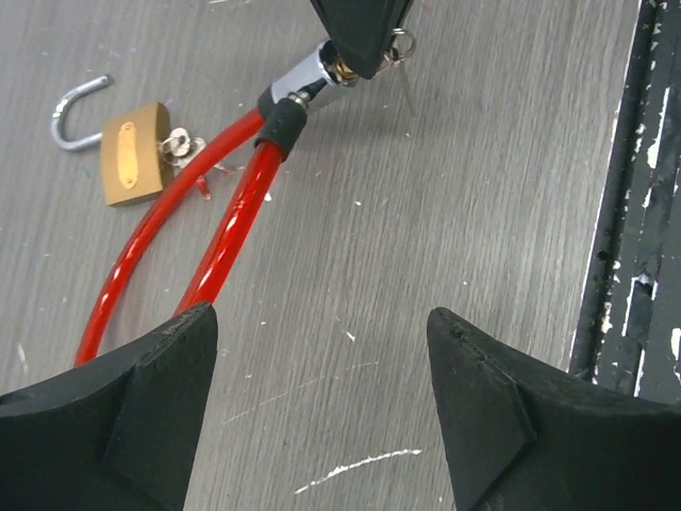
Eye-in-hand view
Point (187, 394) appears at a camera distance of 11.5 centimetres.
Out of point (84, 184) and point (154, 407), the one further from the camera is point (84, 184).
The camera is separated from point (209, 86) by 32.2 centimetres.
Depth-wise, of point (500, 402) and point (432, 72), the nearer is point (500, 402).
